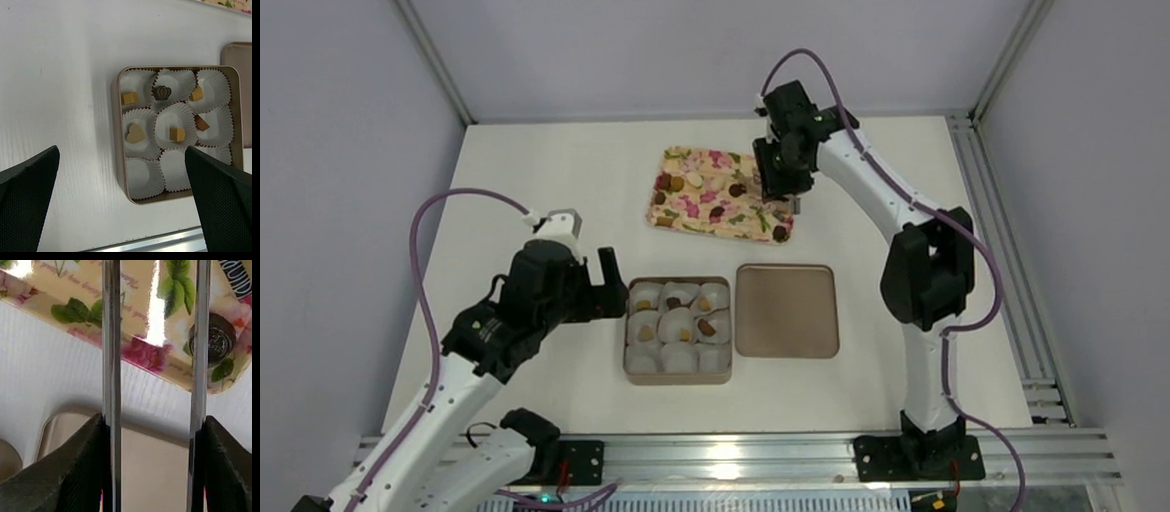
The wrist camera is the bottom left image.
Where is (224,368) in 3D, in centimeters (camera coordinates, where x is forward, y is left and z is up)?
(25.0, -6.0, 1.0)

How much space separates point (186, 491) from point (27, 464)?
11.8cm

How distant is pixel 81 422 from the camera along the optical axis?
293 millimetres

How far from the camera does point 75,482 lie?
3.63 inches

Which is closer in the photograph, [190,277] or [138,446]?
[190,277]

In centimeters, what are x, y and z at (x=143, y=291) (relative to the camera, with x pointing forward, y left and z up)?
(24.4, -1.0, 5.5)

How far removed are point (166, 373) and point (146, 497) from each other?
0.358 feet

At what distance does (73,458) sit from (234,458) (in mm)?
39

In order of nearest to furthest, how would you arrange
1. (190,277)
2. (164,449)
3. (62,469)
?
(62,469) → (190,277) → (164,449)

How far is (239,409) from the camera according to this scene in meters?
0.268

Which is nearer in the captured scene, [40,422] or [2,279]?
[2,279]

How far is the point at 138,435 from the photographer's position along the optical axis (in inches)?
11.43

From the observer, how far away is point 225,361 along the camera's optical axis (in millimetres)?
251

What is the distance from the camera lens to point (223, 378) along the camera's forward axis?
0.813ft

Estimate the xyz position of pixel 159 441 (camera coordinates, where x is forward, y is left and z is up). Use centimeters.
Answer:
(28.9, -2.3, -3.8)

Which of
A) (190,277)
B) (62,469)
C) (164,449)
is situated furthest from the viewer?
(164,449)

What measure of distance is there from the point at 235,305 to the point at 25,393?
5.97 inches

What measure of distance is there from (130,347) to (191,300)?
0.046 meters

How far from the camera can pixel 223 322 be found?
0.237m

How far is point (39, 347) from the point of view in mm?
275

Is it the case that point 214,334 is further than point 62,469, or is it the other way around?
point 214,334

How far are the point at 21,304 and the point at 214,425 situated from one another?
15.8 centimetres

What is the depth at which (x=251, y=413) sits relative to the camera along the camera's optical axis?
0.268 meters
